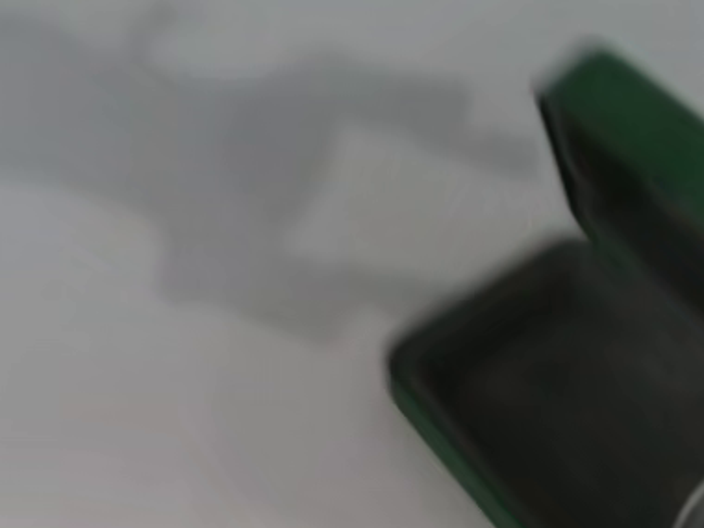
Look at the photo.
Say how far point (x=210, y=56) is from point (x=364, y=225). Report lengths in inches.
I'd say 3.3 in.

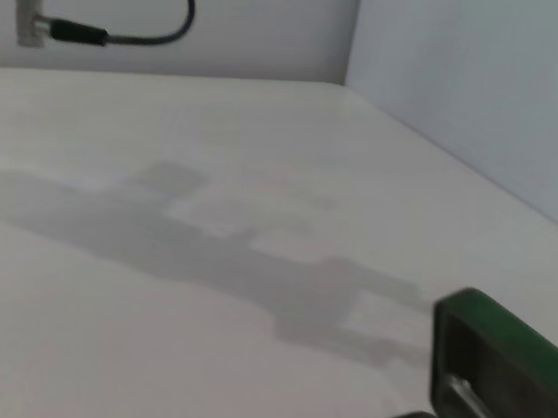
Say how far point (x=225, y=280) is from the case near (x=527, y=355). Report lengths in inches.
I'd say 7.5 in.

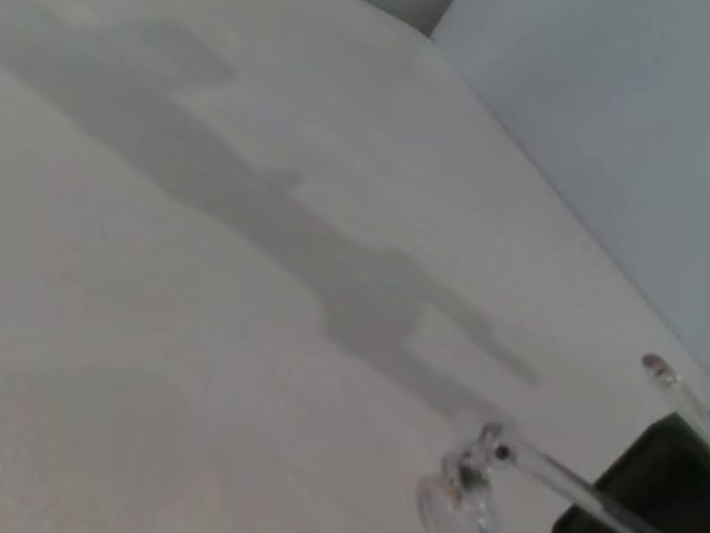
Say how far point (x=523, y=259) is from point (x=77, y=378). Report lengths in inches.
I'd say 12.2 in.

